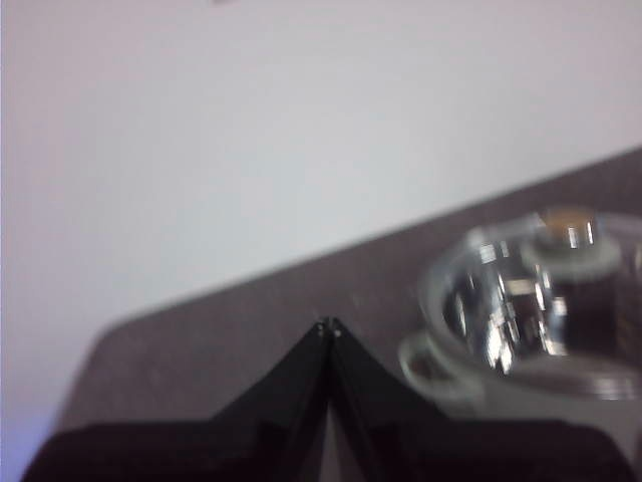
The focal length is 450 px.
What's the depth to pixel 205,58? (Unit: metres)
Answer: Roughly 0.703m.
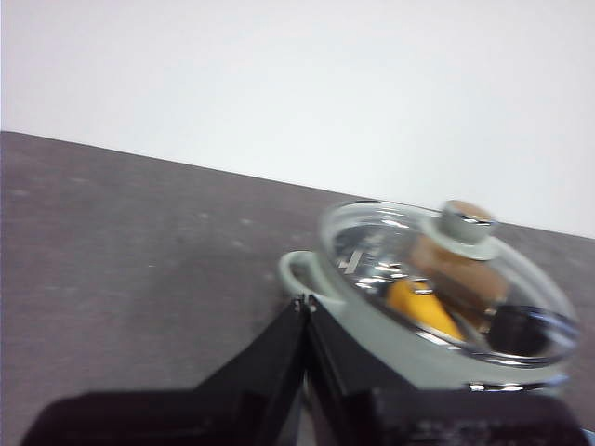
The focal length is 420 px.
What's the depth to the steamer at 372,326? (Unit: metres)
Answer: Roughly 0.302m.
